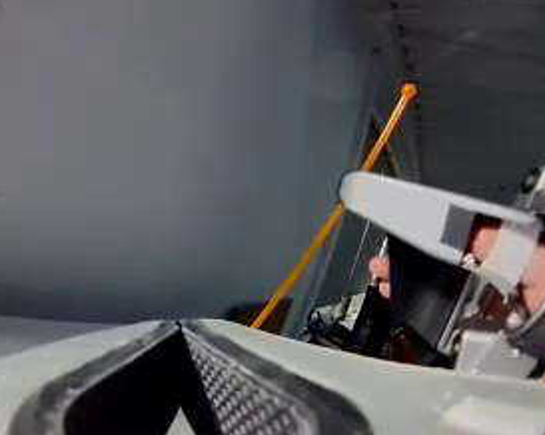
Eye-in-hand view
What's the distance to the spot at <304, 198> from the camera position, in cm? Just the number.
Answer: 146.3
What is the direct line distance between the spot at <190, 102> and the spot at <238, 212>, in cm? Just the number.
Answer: 42.8
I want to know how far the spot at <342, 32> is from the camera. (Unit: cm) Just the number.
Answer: 140.7
